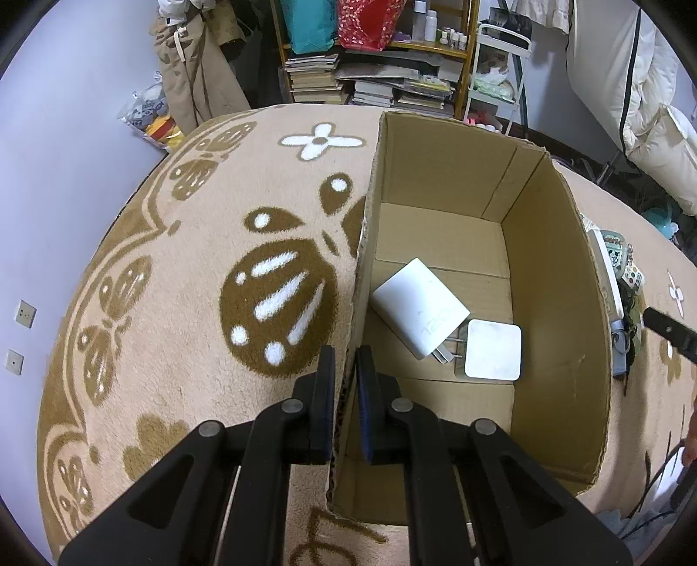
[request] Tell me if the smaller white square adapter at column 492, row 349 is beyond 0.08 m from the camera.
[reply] yes
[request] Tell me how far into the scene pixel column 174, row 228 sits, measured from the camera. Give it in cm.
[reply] 27.7 cm
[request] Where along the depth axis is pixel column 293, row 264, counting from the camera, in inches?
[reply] 9.3 in
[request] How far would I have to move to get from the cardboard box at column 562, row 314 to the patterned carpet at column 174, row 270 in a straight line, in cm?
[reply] 34.9 cm
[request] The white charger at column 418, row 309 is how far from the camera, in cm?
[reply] 18.9 cm
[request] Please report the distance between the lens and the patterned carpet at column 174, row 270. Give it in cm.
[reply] 24.7 cm
